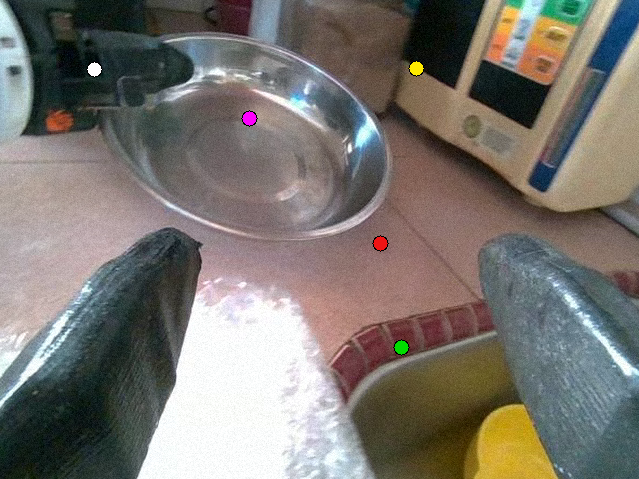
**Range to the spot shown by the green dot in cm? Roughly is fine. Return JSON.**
{"result_cm": 23}

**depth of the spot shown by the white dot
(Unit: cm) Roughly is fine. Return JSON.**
{"result_cm": 20}

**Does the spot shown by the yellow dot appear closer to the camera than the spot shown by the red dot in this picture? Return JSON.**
{"result": false}

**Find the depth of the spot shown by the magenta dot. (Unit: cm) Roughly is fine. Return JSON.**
{"result_cm": 32}

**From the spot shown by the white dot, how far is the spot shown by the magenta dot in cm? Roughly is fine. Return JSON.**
{"result_cm": 13}

